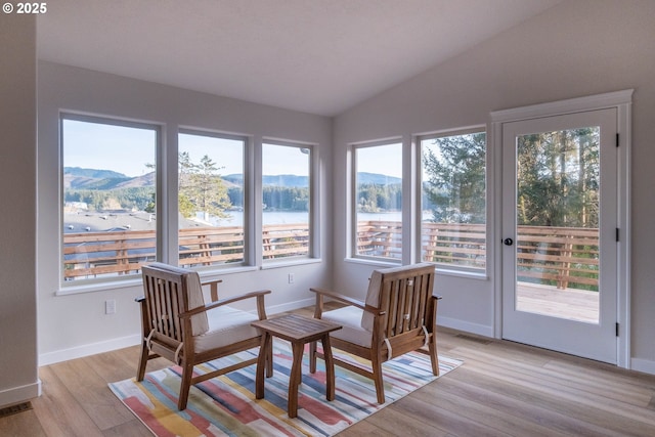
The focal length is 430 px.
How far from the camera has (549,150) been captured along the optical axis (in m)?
3.70

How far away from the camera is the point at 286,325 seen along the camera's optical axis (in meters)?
2.83

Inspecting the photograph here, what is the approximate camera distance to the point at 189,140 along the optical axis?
4379 mm

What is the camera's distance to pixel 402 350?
288 cm

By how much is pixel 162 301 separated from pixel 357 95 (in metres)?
3.29

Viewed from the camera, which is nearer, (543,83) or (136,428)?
(136,428)

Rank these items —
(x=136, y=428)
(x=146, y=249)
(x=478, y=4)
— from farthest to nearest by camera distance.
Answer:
(x=146, y=249) > (x=478, y=4) > (x=136, y=428)

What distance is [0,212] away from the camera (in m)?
2.71

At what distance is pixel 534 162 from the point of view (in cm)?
379

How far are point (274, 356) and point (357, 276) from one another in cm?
203

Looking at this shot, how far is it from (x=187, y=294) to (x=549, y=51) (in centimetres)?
352

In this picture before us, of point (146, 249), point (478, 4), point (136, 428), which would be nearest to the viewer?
point (136, 428)

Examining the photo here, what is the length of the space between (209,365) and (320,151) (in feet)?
10.1

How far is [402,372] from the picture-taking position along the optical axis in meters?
3.23

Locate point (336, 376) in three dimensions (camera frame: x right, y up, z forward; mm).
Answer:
(64, -1162, 3141)

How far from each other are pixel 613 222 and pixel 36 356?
4.32m

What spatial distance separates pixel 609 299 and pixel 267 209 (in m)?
3.50

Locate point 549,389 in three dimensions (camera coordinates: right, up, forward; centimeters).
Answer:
(153, -118, 294)

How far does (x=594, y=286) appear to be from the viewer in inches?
136

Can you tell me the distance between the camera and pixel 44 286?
341 centimetres

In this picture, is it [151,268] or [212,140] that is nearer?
[151,268]

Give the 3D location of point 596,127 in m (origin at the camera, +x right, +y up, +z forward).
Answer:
(2.17, 0.74, 3.44)
